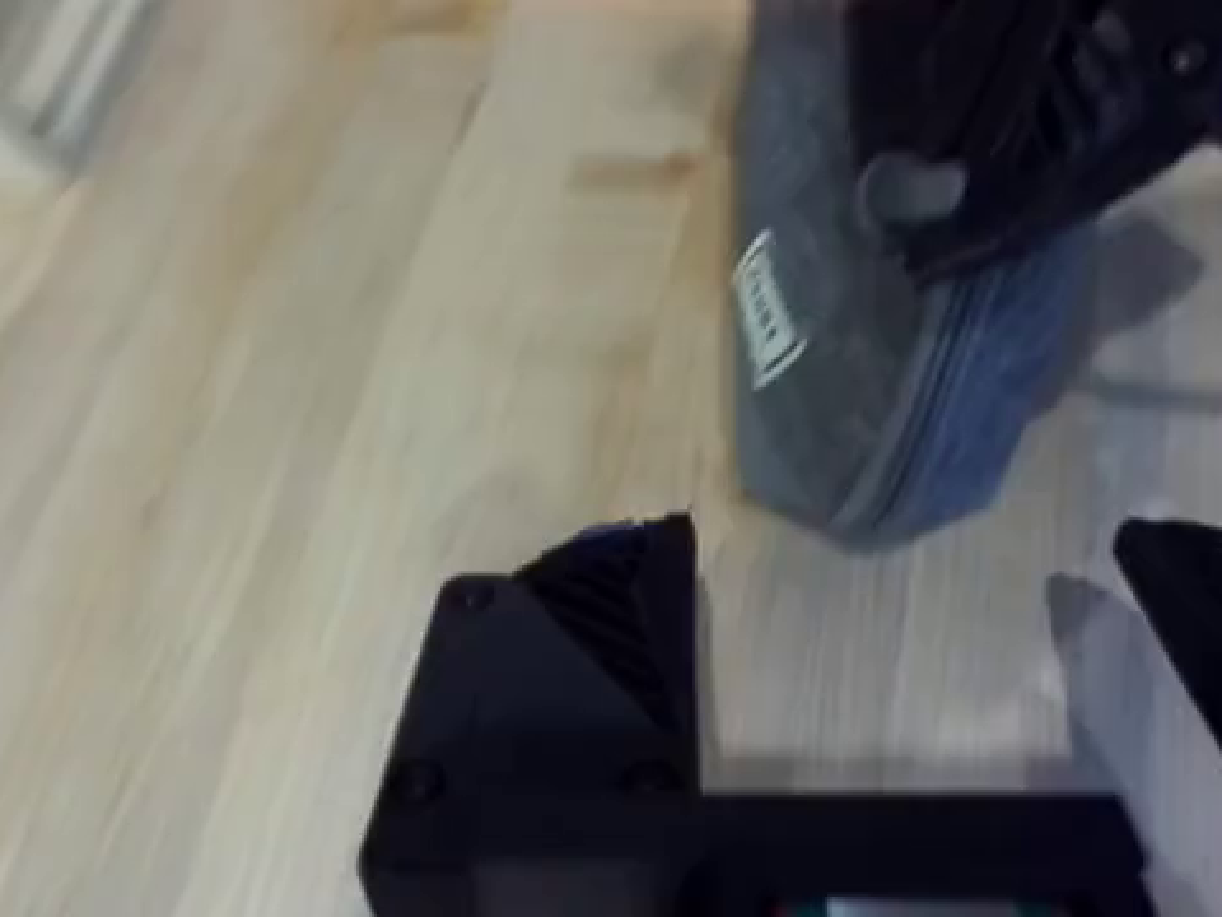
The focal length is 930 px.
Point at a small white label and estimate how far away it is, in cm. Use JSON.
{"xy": [775, 345], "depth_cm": 25.2}
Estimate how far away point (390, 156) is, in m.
0.342
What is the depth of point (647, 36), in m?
0.353
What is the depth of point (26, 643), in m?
0.283
